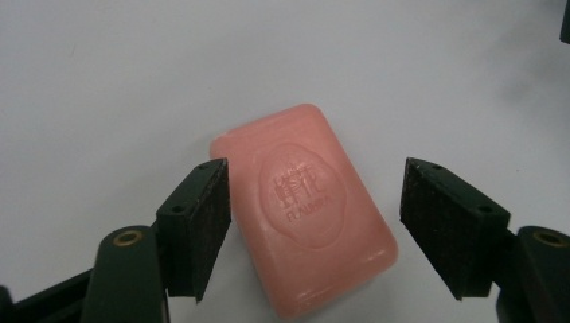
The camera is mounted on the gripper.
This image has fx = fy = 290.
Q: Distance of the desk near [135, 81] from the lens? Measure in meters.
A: ~0.159 m.
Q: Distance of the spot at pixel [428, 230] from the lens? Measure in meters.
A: ~0.085 m.
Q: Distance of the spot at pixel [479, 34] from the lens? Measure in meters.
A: ~0.191 m.
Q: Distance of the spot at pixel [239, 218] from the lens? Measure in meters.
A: ~0.113 m.
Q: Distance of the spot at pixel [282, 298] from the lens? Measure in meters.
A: ~0.103 m.
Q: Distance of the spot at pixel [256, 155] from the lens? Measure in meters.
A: ~0.118 m.
